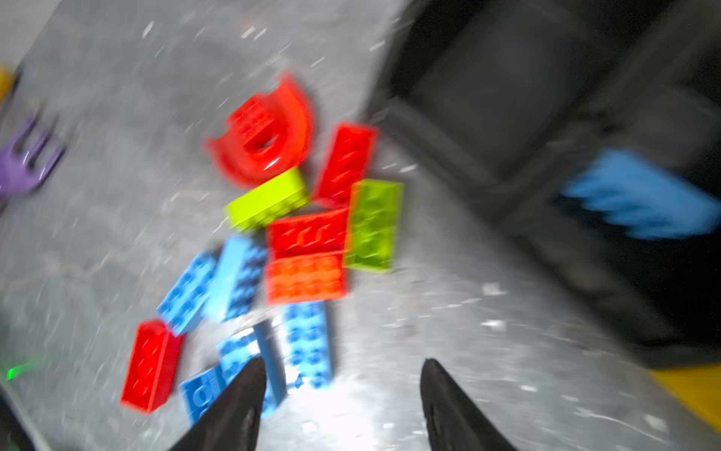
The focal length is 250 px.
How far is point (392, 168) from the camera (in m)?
0.219
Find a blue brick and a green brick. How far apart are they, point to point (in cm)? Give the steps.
Blue brick: at (181, 306), depth ≈ 21.7 cm
Green brick: at (376, 196), depth ≈ 19.7 cm
Offset across the image ≈ 18.6 cm
Depth offset = 21.7 − 19.7 = 2.0 cm
Total distance = √(offset across the image² + depth offset²) = √(18.6² + 2.0²) = 18.7 cm
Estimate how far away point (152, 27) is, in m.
0.288
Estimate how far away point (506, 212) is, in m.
0.159
